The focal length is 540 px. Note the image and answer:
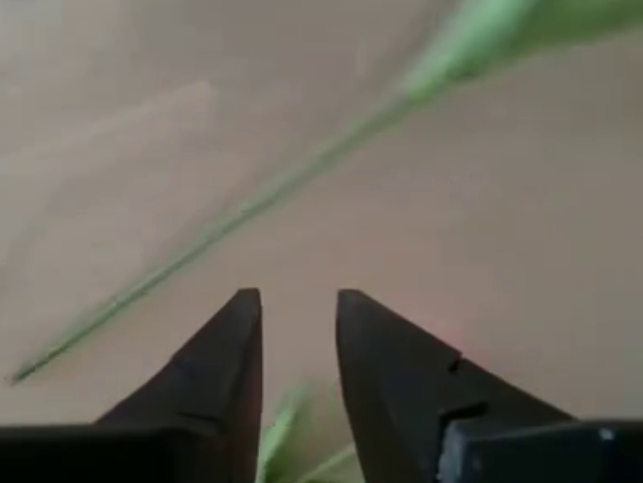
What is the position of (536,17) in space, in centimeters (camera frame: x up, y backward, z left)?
(6.8, -16.9, -6.5)

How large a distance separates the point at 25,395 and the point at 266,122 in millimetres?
165

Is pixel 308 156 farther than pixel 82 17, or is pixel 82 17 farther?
pixel 308 156

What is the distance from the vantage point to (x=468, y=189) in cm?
19.9

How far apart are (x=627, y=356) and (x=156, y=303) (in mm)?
201

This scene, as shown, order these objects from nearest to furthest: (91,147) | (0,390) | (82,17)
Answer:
(82,17), (91,147), (0,390)

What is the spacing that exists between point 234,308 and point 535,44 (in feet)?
0.447

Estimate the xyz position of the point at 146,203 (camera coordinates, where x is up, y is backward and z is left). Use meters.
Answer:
(0.014, -0.188, 0.063)

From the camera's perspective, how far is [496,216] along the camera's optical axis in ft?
0.676

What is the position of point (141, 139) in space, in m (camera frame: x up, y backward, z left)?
(0.034, -0.175, 0.061)

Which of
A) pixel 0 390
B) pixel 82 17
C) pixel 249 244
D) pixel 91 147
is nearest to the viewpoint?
pixel 82 17

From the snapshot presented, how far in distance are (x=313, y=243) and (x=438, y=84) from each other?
0.070m

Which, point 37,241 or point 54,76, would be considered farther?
point 37,241

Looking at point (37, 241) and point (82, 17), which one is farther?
point (37, 241)

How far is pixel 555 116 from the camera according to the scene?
0.188 meters

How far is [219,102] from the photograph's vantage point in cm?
17.2

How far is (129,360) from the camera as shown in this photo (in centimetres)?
22.6

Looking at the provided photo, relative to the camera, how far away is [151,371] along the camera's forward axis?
0.756ft

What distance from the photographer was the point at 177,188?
0.186 metres

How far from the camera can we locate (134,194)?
18.6 cm

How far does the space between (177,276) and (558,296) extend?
5.96 inches

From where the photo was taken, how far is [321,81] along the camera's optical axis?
0.172m

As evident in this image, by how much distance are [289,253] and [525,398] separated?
0.142m
